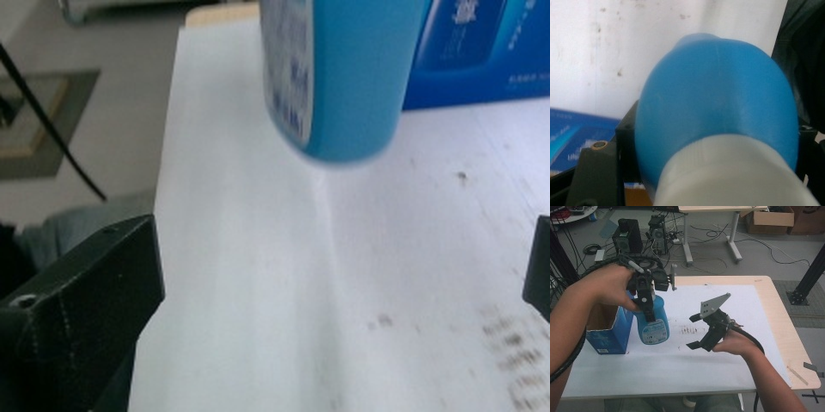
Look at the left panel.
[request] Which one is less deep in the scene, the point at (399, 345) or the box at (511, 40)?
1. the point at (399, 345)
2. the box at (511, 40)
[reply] 1. the point at (399, 345)
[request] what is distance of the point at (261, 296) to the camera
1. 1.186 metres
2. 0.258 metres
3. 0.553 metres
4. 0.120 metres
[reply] 2. 0.258 metres
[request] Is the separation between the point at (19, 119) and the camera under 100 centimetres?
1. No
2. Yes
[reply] 1. No
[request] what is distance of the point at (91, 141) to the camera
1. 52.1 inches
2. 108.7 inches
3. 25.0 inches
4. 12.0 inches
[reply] 1. 52.1 inches
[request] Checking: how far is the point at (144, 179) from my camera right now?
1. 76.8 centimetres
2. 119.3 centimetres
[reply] 2. 119.3 centimetres
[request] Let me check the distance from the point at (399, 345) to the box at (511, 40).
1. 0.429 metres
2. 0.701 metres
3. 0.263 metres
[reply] 3. 0.263 metres
